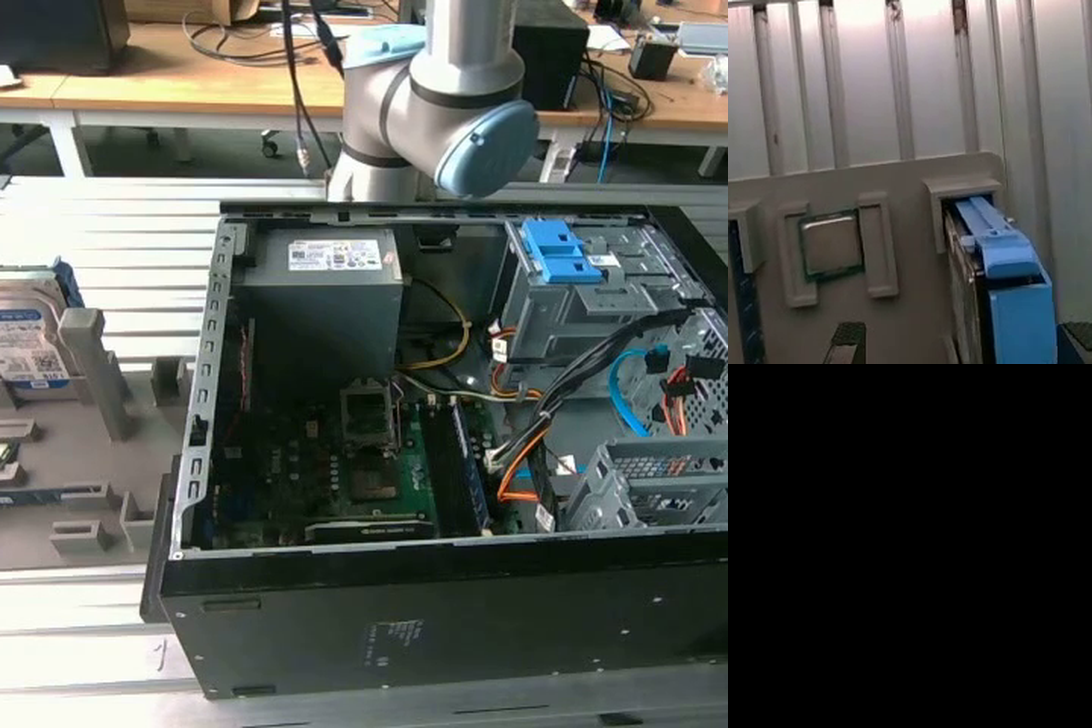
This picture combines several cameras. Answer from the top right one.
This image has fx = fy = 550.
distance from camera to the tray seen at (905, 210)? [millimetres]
approximately 328 mm
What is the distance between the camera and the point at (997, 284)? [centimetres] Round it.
approximately 18 cm
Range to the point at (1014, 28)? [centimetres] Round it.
approximately 33 cm
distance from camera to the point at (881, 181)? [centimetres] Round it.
approximately 33 cm
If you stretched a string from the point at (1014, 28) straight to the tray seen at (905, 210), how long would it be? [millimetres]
approximately 128 mm
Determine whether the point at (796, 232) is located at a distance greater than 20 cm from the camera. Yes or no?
yes
